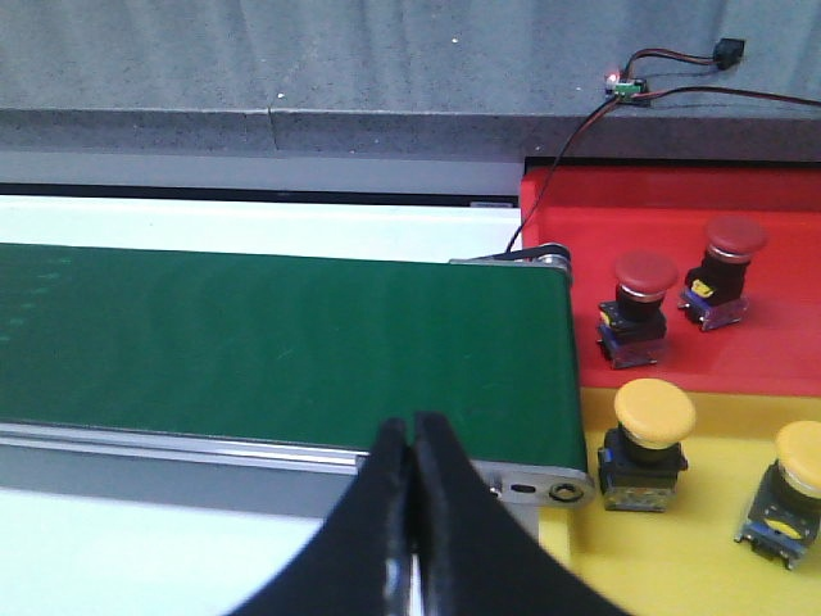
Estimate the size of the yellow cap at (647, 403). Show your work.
Real size ≈ 3.6 cm
Edges: (627, 383), (681, 438)
Apparent size = √((681 − 627)² + (438 − 383)²) = 77 px
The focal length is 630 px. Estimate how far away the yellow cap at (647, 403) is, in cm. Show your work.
Distance = focal length × real size / apparent size = 630 × 3.6 / 77 = 29.5 cm
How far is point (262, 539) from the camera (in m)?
0.358
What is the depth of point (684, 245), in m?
0.531
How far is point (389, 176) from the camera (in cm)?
59.5
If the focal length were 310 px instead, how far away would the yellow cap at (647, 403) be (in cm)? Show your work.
Distance = focal length × real size / apparent size = 310 × 3.6 / 77 = 14.5 cm
